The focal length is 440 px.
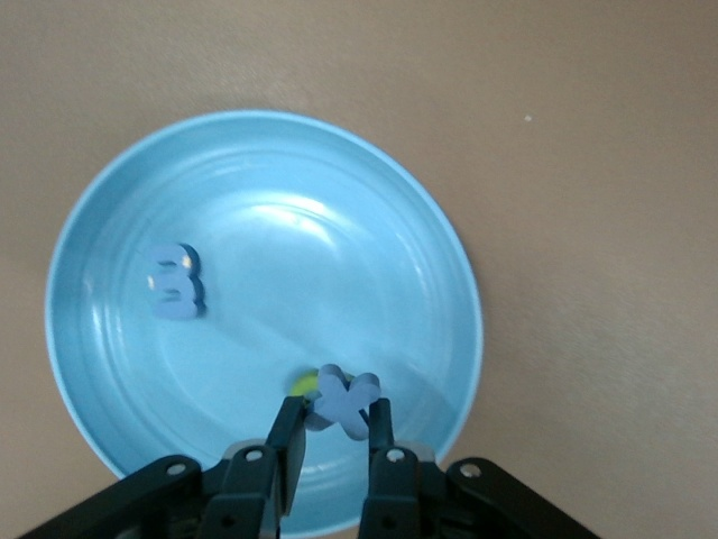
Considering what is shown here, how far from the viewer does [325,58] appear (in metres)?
0.201

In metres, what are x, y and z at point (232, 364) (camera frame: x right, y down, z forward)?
(-0.066, 0.046, 0.221)

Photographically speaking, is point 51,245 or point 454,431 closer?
point 454,431

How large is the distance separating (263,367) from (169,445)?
6.4cm

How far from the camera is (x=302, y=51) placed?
0.659ft

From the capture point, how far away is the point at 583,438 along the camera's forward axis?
21.9 cm

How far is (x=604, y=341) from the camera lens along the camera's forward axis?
21.2 cm

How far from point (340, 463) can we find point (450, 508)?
0.125 metres

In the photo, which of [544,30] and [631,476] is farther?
[631,476]

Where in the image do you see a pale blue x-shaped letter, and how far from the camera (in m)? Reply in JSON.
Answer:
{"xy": [342, 400], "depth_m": 0.149}

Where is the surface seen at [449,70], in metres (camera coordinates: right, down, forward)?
(0.040, -0.094, 0.199)

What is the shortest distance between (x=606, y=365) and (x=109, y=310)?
0.814 feet

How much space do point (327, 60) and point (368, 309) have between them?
0.389 feet

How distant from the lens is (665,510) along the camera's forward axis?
0.732ft

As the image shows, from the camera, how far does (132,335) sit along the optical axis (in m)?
0.219

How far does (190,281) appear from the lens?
20.8cm

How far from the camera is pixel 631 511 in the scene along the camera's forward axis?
22.4 cm

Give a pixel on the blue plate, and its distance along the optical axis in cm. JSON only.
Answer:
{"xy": [102, 372], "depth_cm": 21.5}
